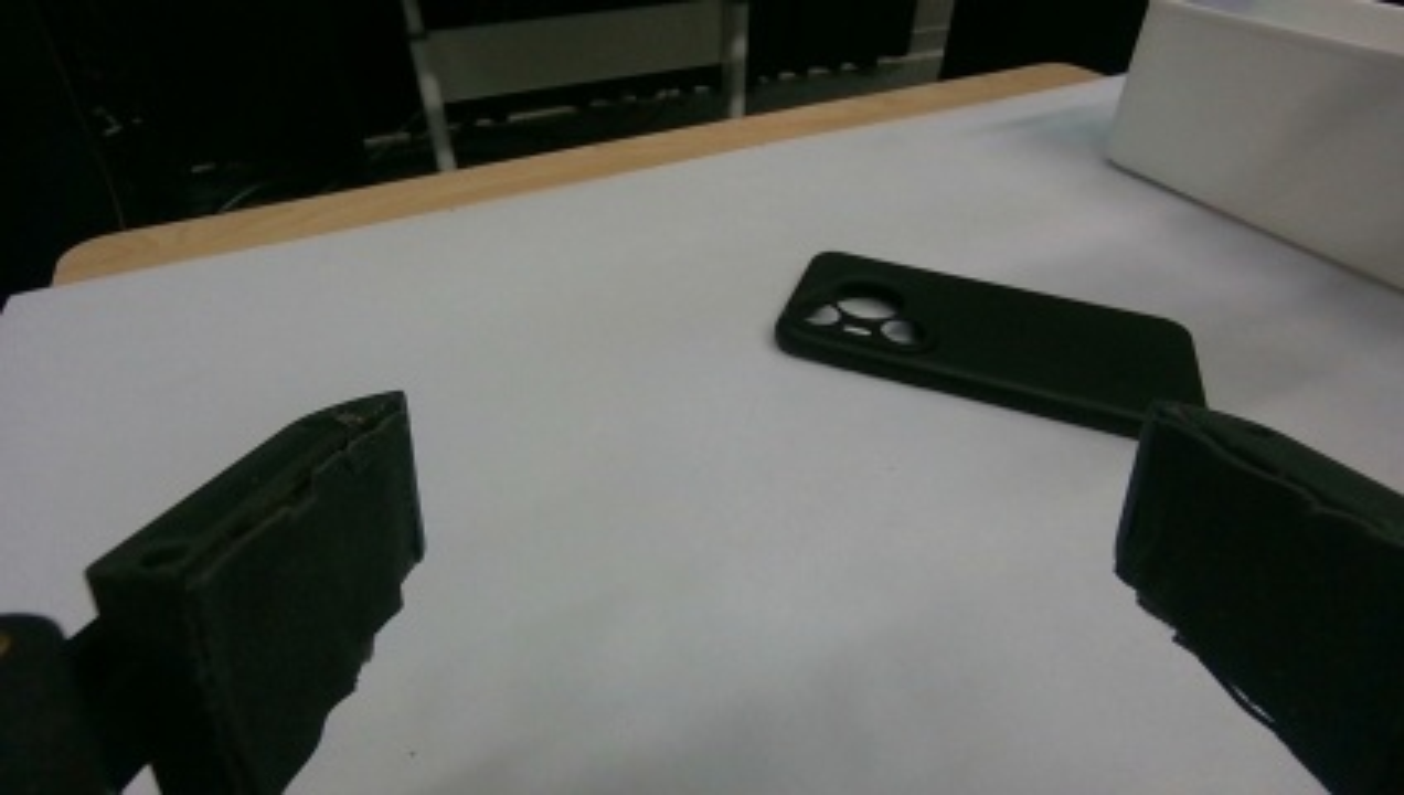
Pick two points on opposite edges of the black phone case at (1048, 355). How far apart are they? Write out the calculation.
Real size ~ 16.2 cm
Endpoints: (789, 298), (1200, 389)
Size in the image = sqrt((1200 - 789)**2 + (389 - 298)**2) = 421 px
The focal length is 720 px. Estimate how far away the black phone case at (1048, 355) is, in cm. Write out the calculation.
Distance from the camera = focal length * real size / size in the image = 720 * 16.2 / 421 = 27.7 cm
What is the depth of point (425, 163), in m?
1.87
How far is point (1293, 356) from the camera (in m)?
0.30
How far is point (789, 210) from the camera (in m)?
0.40
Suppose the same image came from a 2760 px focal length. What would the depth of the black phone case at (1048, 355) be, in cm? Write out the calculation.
Distance from the camera = focal length * real size / size in the image = 2760 * 16.2 / 421 = 106.2 cm
